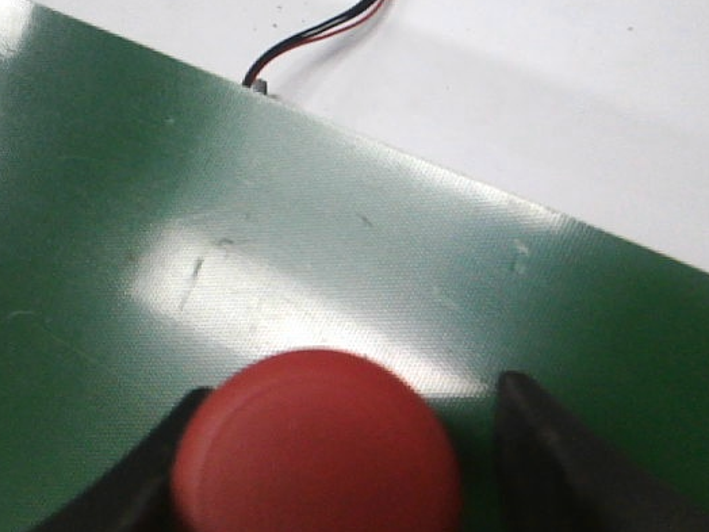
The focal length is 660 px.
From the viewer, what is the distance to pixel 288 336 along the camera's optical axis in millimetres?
166

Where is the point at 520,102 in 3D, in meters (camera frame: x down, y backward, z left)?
(-0.062, -0.252, -0.063)

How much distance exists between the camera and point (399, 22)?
10.51 inches

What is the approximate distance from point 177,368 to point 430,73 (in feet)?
0.51

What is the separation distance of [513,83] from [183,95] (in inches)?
5.14

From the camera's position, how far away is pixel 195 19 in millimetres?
280

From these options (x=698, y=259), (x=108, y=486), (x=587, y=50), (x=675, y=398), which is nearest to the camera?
(x=108, y=486)

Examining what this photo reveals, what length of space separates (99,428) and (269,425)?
9.0cm

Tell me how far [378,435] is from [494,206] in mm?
87

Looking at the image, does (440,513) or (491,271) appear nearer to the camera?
(440,513)

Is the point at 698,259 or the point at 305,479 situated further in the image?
the point at 698,259

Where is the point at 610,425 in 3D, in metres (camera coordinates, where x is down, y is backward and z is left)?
(0.036, -0.153, -0.058)

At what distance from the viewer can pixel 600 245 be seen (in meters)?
0.16

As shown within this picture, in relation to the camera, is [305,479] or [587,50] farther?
[587,50]

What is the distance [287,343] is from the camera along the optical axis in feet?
0.54

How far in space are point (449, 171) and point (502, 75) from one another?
0.337 feet

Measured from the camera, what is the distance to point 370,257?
16.8 cm

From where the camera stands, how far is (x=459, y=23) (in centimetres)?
26.3

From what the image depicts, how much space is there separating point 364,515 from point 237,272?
0.301 ft

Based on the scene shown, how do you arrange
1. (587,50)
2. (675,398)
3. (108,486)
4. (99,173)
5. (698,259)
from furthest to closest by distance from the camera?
(587,50) → (698,259) → (99,173) → (675,398) → (108,486)

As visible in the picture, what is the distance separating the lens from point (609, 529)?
0.07 metres

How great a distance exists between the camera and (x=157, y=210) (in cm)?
17.9

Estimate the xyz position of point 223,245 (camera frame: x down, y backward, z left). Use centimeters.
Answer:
(-0.5, -17.4, 3.4)
